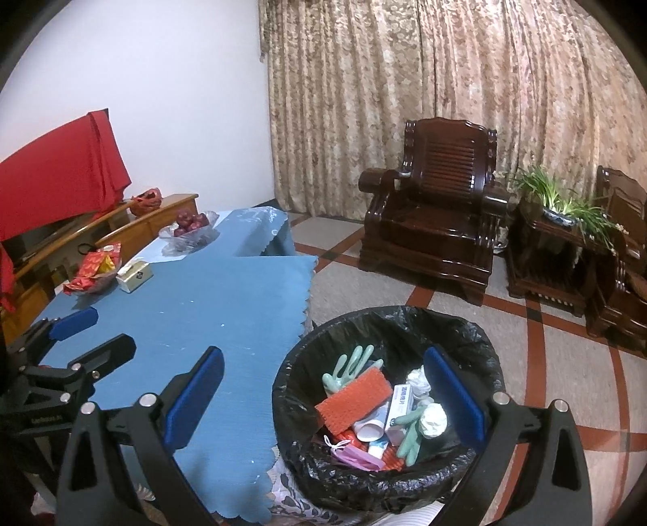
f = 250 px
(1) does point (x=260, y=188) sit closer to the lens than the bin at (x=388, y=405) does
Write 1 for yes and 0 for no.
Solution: 0
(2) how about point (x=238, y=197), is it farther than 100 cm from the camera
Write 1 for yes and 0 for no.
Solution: 1
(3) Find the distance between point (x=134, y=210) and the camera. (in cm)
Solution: 130.0 cm
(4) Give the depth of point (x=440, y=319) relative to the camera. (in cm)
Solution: 40.6 cm
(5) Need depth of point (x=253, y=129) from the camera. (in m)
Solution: 2.265 m
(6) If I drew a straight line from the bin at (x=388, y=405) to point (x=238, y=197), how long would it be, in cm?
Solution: 247.3 cm
